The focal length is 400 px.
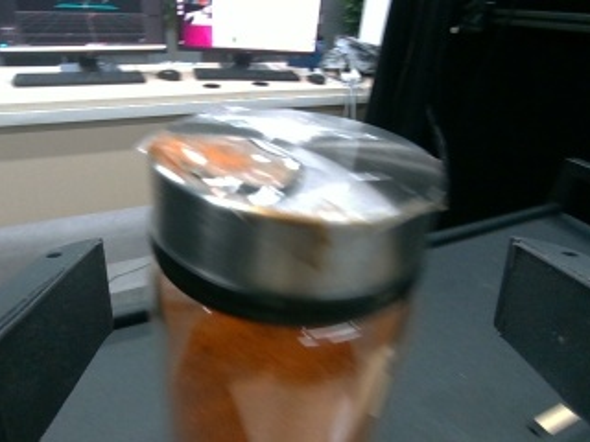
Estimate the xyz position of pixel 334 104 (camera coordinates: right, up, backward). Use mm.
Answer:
(155, 464, -1601)

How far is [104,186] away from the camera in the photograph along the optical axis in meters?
1.33

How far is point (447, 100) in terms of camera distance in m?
1.24

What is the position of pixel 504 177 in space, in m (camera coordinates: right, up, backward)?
(0.617, 0.128, -1.222)

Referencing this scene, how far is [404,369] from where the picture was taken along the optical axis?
57.3cm

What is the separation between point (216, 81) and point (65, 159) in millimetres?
700

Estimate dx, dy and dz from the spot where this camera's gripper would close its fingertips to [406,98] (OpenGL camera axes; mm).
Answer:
(296, 337, -982)

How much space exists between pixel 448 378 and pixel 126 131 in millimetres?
1181

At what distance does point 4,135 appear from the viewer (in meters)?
1.12

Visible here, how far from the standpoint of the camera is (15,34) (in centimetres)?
196.0

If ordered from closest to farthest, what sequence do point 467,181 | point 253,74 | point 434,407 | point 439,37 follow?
point 434,407 → point 439,37 → point 467,181 → point 253,74

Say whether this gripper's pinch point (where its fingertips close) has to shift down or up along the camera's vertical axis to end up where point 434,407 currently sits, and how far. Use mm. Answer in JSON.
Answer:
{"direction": "down", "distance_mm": 232}

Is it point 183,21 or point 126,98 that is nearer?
point 126,98

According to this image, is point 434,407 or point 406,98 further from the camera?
point 406,98

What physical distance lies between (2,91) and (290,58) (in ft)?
3.94

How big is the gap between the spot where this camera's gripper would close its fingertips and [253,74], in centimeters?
181.8

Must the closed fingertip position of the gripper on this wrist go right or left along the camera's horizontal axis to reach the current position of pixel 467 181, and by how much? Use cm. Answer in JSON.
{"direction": "right", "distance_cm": 55.4}

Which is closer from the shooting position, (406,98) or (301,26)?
(406,98)

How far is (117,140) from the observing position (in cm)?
129.1

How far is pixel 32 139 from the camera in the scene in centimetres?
115.6

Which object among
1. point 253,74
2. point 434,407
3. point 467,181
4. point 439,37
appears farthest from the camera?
point 253,74

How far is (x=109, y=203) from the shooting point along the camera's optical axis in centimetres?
137.1

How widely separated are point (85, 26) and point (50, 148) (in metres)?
1.29

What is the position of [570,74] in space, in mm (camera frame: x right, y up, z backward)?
(697, 372, -1056)

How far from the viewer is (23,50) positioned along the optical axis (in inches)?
79.01

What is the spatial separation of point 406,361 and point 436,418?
91 mm

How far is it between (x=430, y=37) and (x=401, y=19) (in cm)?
8.6
